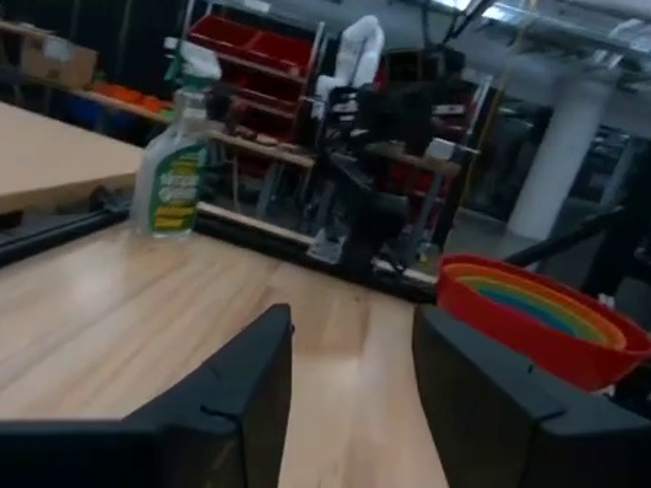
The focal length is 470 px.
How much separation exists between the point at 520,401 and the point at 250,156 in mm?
3532

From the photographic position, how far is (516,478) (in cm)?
6.4

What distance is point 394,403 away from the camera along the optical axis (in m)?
0.467

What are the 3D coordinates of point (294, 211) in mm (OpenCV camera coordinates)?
(-242, -249, 3604)

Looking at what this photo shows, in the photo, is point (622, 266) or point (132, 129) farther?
point (132, 129)

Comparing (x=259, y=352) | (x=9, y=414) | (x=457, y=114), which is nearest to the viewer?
(x=259, y=352)

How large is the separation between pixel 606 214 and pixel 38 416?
0.733 metres

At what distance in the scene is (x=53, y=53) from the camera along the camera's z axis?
2565 mm

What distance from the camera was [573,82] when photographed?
4664 millimetres

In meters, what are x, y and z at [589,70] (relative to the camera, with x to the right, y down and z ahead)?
(2.582, -1.702, 4.622)

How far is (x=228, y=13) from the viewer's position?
3.754 m

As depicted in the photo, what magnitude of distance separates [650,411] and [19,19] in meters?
4.516

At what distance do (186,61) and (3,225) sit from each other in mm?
308

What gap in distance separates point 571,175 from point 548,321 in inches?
187.07

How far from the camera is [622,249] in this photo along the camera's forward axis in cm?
69.3

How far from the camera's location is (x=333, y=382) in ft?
1.540

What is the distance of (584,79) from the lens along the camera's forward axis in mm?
4642

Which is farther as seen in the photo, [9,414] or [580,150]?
[580,150]

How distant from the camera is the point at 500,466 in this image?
68 mm

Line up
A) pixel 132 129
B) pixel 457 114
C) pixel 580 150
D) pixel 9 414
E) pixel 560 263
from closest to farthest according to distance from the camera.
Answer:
pixel 9 414 → pixel 457 114 → pixel 560 263 → pixel 132 129 → pixel 580 150

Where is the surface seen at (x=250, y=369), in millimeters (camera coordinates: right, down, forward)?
(-11, 19, 71)

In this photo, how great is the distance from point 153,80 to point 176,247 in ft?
11.057

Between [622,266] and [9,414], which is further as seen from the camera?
[622,266]
